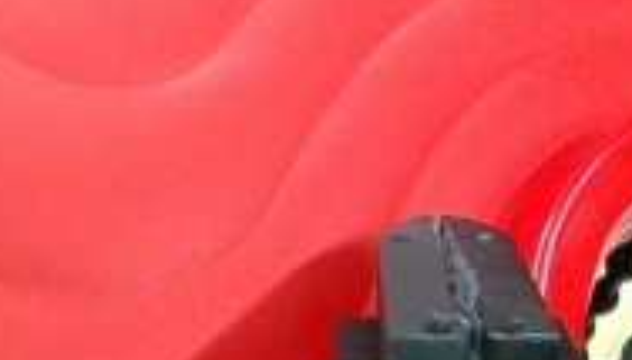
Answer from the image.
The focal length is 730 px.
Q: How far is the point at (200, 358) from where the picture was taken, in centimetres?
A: 12.1 cm or so.
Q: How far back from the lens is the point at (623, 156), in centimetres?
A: Estimated at 13.8 cm.
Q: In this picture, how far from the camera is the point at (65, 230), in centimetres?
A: 12.0 cm, roughly.
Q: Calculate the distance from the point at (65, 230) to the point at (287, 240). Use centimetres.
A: Around 3.7 cm, point to point.
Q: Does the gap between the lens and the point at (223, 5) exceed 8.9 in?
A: no
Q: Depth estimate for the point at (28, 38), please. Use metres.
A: 0.123 m.
